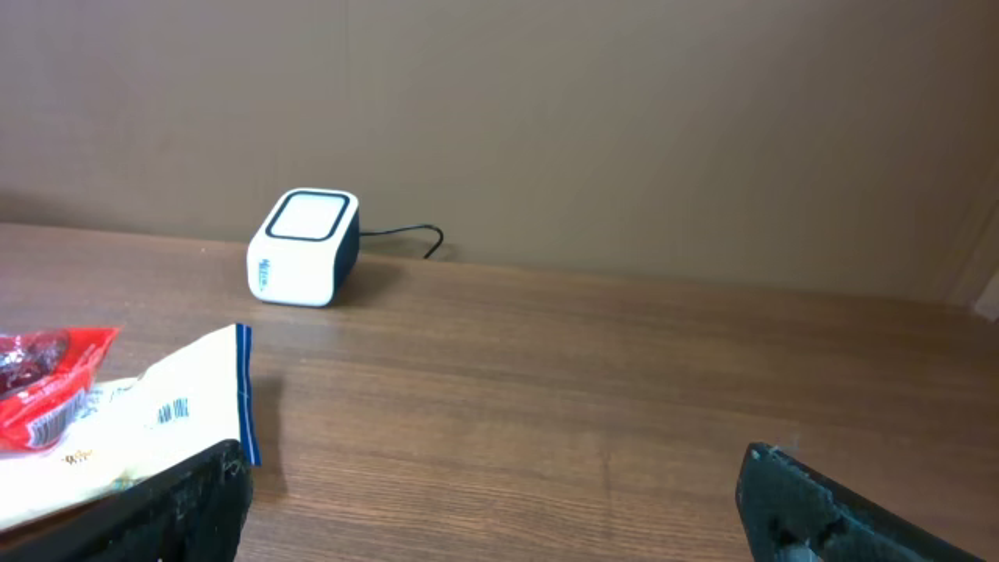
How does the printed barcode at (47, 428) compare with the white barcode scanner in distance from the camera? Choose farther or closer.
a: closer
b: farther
a
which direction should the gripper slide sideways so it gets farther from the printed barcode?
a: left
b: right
b
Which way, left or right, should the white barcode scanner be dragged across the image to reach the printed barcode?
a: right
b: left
b
